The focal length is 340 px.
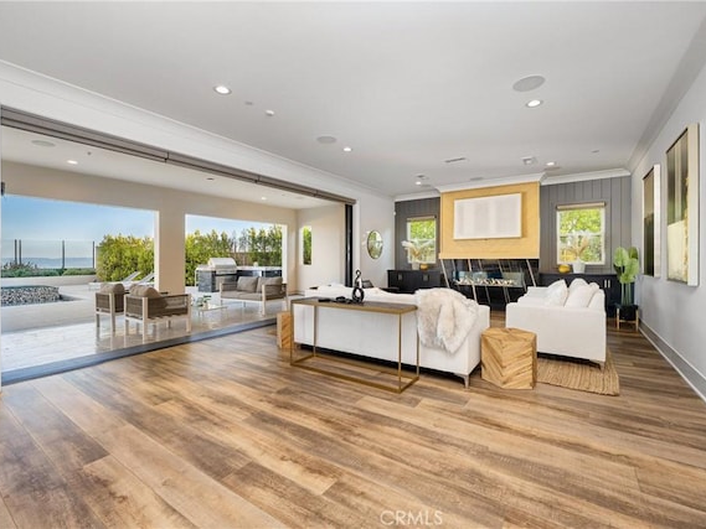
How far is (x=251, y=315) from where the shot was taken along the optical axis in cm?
700

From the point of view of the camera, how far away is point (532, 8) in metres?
2.24

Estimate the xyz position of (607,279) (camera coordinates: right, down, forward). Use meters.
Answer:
(4.72, 0.28, 6.11)

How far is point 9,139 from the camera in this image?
15.9ft

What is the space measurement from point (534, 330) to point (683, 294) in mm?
1435

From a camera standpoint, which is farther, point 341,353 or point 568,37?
point 341,353

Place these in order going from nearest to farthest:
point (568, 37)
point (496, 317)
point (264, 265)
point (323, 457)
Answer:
point (323, 457), point (568, 37), point (496, 317), point (264, 265)

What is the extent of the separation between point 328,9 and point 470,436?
3.05 m

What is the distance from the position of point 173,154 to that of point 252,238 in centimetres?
832

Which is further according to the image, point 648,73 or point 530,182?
point 530,182

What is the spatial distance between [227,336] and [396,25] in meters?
4.48

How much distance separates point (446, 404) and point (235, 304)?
706 centimetres

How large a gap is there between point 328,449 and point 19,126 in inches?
157

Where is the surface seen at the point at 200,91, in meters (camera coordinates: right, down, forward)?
(-1.54, -1.76, 3.45)

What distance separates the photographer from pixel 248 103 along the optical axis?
146 inches

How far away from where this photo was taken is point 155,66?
119 inches

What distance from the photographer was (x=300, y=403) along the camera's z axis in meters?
2.80

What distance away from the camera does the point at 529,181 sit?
268 inches

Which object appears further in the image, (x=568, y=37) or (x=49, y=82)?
(x=49, y=82)

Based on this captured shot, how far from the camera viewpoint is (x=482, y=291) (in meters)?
7.68

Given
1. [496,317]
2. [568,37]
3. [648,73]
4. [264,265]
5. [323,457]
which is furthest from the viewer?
[264,265]

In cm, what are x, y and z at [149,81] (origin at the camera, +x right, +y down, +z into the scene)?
(-195, -176, 327)

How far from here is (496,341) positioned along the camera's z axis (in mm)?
3138
